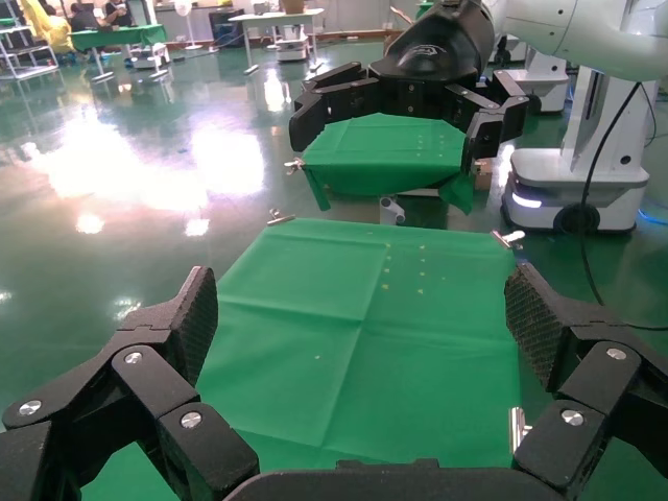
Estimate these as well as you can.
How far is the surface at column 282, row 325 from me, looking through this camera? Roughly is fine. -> 26 inches
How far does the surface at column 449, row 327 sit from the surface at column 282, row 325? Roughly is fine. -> 10 inches
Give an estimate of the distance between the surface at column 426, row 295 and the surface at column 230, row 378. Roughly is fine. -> 13 inches
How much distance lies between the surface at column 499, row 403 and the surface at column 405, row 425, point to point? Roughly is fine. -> 5 inches
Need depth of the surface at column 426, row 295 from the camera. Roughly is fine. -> 29 inches
